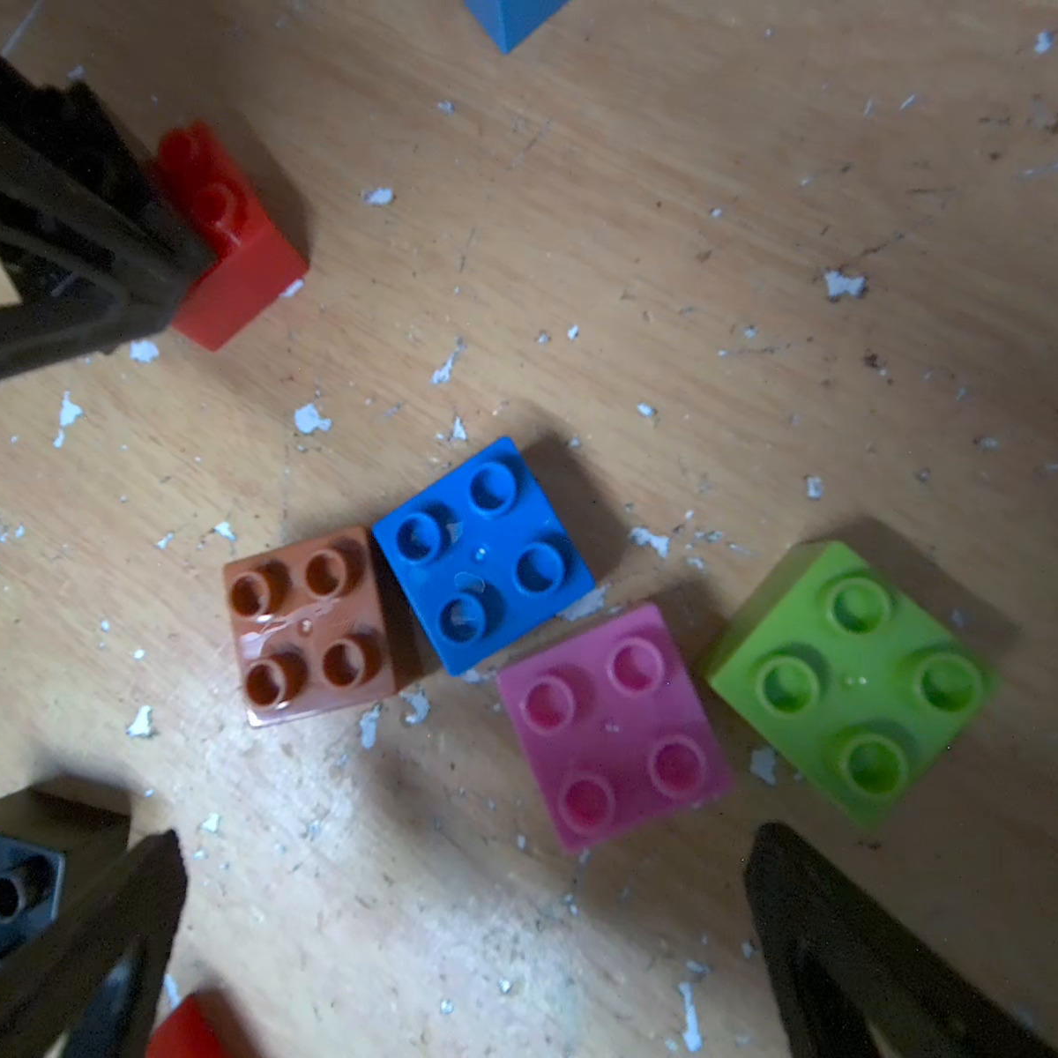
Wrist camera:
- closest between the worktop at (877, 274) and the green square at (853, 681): the green square
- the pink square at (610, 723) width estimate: 3.1 centimeters
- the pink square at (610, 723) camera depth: 10.4 centimeters
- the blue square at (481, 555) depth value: 11.0 centimeters
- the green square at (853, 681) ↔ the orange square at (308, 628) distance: 9.5 centimeters
